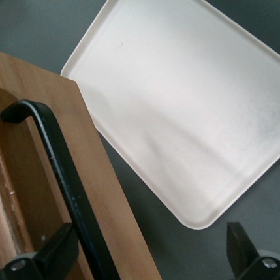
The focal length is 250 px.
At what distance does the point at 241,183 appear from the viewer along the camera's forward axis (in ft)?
1.15

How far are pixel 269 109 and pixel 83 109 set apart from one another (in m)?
0.25

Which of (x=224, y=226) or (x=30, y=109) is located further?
(x=224, y=226)

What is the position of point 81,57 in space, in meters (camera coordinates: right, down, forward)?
(-0.109, -0.154, 0.482)

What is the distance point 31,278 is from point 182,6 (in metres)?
0.41

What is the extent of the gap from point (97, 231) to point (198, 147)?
0.857ft

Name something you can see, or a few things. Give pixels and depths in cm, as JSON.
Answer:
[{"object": "handle bar", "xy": [68, 186], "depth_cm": 15.2}]

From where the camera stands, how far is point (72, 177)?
15.7cm

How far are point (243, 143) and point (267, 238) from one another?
0.14 metres

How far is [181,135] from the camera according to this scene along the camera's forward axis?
39.2 centimetres

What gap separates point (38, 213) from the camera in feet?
0.56

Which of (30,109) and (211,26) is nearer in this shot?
(30,109)

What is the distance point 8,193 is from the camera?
0.17m

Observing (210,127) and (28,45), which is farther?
(28,45)

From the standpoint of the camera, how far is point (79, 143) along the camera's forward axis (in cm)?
24.1

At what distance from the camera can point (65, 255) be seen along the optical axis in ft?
0.41

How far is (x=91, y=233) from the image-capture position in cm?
14.4

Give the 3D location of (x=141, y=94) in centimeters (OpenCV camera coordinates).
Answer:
(0.3, -7.6, 42.4)
